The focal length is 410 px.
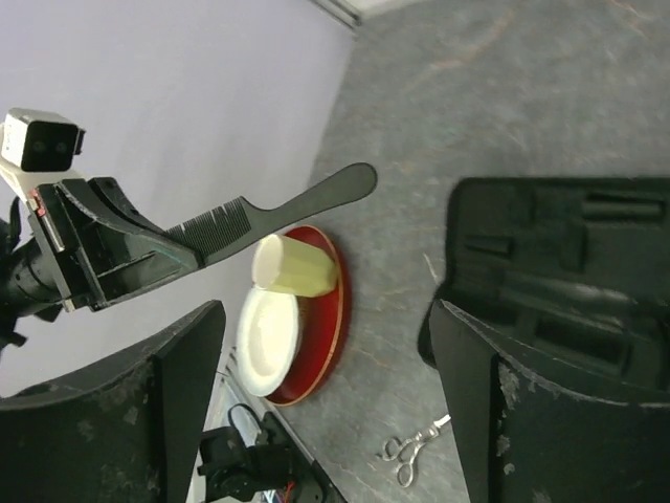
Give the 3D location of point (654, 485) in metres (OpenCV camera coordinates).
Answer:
(0.040, 0.029, 0.051)

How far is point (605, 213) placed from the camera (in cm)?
32.6

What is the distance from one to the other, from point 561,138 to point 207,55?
1.929 feet

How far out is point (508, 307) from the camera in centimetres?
40.0

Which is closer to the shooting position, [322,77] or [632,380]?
[632,380]

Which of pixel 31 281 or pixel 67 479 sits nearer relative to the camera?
pixel 67 479

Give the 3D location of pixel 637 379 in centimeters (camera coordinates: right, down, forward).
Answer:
(22.7, 9.5, 30.3)

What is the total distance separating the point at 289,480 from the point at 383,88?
2.023 feet

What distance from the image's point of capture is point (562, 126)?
0.404 meters

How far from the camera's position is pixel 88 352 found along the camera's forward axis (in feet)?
2.407

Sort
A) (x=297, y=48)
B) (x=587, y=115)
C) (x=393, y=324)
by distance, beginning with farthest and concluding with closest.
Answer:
(x=297, y=48) → (x=393, y=324) → (x=587, y=115)

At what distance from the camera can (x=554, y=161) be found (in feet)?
1.323

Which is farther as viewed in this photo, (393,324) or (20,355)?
(20,355)

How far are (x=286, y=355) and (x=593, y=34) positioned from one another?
0.553 metres

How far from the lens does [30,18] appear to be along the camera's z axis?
1.894 ft

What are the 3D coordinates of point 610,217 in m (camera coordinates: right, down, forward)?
(0.222, -0.028, 0.324)

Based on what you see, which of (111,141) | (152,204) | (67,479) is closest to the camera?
(67,479)

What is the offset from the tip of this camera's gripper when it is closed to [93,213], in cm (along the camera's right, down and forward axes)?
(-17.2, -4.9, 14.7)

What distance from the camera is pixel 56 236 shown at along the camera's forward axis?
0.954ft

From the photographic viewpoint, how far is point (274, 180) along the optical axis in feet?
2.739

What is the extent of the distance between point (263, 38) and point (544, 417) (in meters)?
0.817

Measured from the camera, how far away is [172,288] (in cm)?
78.3

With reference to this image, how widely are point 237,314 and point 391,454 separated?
481 mm

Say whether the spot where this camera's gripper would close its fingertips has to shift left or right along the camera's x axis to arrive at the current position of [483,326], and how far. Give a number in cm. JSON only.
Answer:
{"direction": "right", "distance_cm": 4.4}

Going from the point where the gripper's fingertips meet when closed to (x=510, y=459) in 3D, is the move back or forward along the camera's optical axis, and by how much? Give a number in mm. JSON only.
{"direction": "back", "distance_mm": 66}

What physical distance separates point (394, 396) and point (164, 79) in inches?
24.31

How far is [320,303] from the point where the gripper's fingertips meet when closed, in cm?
50.8
